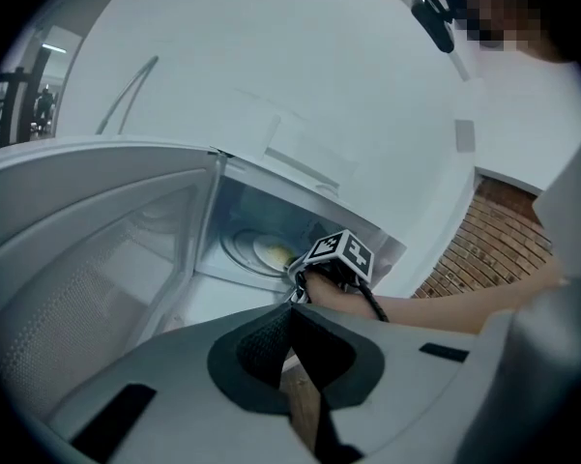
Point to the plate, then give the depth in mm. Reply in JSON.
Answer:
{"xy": [268, 249], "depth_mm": 381}

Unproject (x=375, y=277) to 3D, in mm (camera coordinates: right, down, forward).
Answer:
(202, 109, 311)

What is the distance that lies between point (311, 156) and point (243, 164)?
37.9cm

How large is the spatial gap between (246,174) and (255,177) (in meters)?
0.01

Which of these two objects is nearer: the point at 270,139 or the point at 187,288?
the point at 187,288

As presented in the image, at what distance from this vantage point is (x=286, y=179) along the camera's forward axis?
0.706 feet

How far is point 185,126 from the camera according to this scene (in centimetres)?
37.6

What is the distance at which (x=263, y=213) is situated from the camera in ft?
1.62

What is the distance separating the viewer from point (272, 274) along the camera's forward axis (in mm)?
340

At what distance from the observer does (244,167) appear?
19.6 cm

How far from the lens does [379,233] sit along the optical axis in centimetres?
28.2

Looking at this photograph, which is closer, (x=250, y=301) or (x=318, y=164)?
(x=250, y=301)

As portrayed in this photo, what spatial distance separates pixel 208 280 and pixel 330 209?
0.938 feet

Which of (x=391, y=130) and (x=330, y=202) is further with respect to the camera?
(x=391, y=130)

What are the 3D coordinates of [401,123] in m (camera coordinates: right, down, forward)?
(0.519, -0.508, 0.489)

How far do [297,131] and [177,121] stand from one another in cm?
43.3

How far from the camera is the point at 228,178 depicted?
0.21m

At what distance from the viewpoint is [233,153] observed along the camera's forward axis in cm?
18.5
